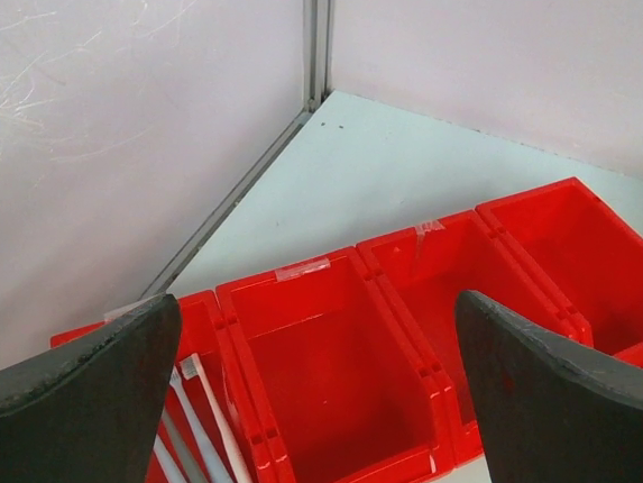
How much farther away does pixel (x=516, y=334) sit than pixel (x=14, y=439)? ~3.4 centimeters
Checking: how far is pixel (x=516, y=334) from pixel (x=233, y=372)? ~25.8 centimeters
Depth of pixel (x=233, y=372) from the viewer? ~33.0 centimeters
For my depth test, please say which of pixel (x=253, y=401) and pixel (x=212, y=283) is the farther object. pixel (x=212, y=283)
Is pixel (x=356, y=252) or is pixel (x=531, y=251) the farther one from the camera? pixel (x=531, y=251)
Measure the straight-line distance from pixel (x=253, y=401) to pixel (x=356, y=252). ~14.8 centimeters
